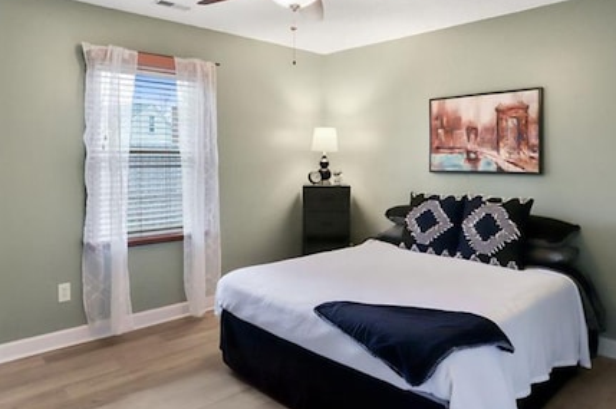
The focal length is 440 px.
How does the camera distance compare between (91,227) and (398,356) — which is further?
(91,227)

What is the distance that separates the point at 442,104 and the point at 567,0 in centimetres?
113

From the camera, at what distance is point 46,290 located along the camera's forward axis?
3.00 meters

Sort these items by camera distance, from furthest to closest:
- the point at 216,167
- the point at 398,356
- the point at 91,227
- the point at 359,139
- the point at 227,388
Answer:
the point at 359,139 → the point at 216,167 → the point at 91,227 → the point at 227,388 → the point at 398,356

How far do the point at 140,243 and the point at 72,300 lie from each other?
62 cm

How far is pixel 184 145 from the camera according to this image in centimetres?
356

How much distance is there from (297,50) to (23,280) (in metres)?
3.25

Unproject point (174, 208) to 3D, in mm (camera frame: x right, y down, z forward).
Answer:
(-1132, 32, 3626)

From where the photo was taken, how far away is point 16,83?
274 centimetres

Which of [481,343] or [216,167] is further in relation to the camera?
[216,167]

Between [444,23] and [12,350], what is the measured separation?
13.5 feet

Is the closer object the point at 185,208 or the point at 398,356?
the point at 398,356

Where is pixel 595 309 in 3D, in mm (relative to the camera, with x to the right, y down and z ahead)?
(1794, 646, 2975)

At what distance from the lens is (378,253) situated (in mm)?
3379

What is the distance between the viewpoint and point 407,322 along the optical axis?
2.02 metres

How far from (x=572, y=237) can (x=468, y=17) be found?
1855 mm

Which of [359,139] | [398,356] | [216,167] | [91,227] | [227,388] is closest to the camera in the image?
[398,356]

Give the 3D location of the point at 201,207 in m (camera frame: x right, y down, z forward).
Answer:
(-0.91, 0.02, 3.66)

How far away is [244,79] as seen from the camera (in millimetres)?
4037

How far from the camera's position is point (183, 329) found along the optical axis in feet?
11.4

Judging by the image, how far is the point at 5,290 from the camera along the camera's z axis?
9.22ft

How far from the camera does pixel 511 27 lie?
3.47 meters

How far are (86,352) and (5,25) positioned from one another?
228 cm
